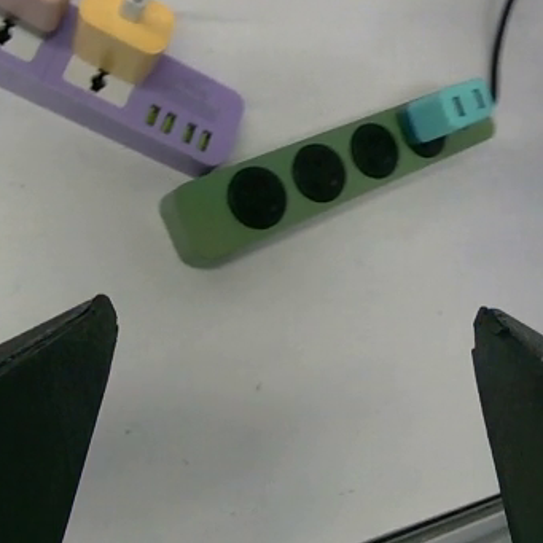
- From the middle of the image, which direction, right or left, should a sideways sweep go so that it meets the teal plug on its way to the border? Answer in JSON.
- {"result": "right"}
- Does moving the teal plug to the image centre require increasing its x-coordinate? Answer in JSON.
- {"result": "no"}
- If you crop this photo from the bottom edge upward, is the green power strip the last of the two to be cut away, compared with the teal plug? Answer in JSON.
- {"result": "no"}
